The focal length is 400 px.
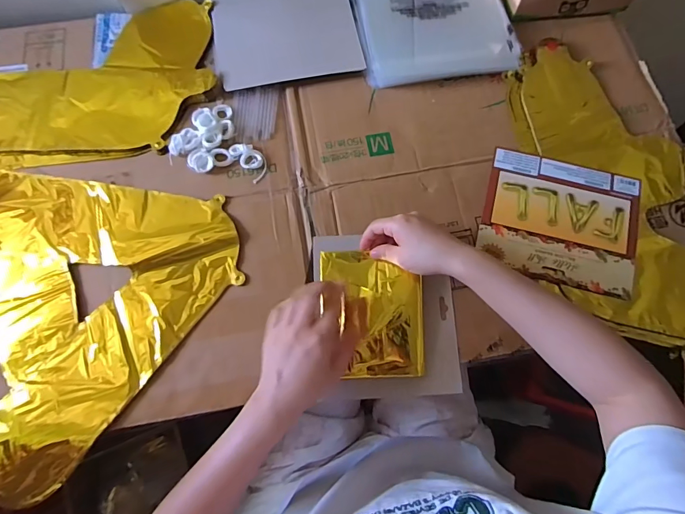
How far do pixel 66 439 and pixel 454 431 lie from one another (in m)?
0.470

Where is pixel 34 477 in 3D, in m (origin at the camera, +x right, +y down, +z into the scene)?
(-0.323, 0.232, 0.443)

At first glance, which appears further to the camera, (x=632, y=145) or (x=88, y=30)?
(x=88, y=30)

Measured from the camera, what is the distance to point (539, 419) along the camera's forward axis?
1140 millimetres

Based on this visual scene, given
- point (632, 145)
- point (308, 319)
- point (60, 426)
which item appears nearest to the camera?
point (308, 319)

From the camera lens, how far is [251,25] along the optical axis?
59.0 centimetres

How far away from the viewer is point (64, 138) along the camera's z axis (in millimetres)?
555

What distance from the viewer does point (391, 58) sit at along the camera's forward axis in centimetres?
57.0

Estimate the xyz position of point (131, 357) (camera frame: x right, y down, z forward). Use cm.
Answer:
(-23.7, 11.3, 46.8)

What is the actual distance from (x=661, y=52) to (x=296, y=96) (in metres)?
1.049

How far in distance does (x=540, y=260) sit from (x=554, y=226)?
0.051 m

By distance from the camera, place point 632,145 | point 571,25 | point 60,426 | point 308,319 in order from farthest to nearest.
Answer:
point 571,25, point 632,145, point 60,426, point 308,319

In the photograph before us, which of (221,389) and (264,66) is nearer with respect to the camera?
(221,389)

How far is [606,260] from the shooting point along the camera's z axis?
0.487m

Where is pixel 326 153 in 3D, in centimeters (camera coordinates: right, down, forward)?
(-2.1, -13.7, 54.0)

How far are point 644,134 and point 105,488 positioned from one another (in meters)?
1.234

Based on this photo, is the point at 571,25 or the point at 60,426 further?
the point at 571,25

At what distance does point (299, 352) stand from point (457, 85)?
0.430 meters

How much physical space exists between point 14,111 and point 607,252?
804mm

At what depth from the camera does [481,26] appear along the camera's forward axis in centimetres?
58.0

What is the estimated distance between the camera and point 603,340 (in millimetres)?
373

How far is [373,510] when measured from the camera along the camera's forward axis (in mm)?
344

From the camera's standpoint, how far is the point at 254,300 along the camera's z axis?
486 mm
